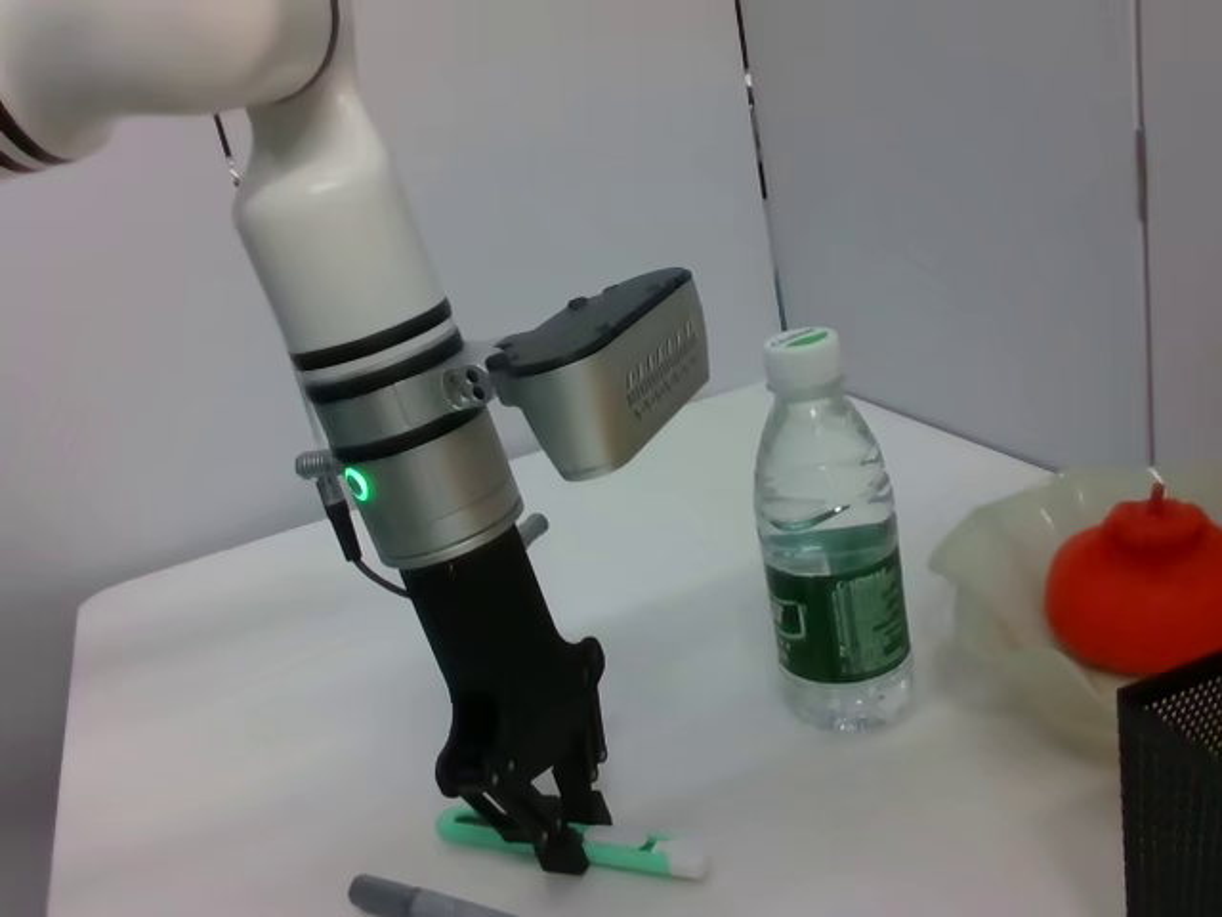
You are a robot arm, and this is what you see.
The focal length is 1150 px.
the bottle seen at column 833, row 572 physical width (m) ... 0.057
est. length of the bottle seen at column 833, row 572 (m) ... 0.178
